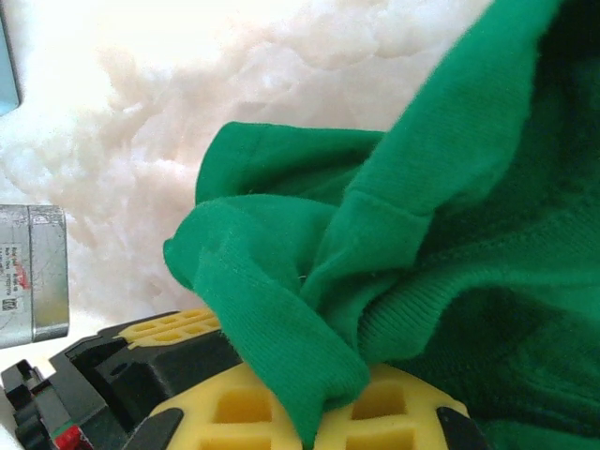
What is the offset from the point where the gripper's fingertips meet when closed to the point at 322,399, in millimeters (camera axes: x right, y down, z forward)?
(3, -7, -32)

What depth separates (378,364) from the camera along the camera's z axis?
0.080 meters

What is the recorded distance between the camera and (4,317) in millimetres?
112

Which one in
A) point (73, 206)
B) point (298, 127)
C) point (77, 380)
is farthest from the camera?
point (73, 206)

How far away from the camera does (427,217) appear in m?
0.070

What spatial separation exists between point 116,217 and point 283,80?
0.131 metres

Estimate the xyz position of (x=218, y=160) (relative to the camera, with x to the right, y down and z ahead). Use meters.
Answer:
(-0.037, -0.031, 0.168)

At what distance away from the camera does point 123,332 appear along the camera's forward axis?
0.521 feet

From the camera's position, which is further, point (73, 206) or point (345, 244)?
point (73, 206)

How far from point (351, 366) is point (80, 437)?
90 mm

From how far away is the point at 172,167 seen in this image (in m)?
0.210

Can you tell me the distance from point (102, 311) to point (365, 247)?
0.220 meters

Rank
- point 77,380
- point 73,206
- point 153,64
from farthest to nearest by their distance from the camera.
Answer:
point 73,206, point 153,64, point 77,380

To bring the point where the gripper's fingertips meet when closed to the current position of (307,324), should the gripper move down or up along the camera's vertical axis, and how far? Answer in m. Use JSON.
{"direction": "up", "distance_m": 0.019}

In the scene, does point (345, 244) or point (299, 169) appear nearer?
point (345, 244)

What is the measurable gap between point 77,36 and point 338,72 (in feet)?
0.568

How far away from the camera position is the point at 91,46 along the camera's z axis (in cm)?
22.5

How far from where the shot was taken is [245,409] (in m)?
0.072

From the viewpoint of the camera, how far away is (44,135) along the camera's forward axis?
9.56 inches

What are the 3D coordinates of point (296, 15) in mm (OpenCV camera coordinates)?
(-2, -105, 180)

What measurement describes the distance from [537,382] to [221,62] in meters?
0.196

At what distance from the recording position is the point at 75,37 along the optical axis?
0.229 meters

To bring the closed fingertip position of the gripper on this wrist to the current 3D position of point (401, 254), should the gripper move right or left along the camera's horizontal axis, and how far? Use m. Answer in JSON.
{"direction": "right", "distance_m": 0.019}

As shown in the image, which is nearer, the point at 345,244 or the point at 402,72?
the point at 345,244

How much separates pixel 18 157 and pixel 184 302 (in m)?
0.163

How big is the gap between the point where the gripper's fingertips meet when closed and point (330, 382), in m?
0.034

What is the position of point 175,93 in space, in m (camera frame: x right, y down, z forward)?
(-0.070, -0.076, 0.206)
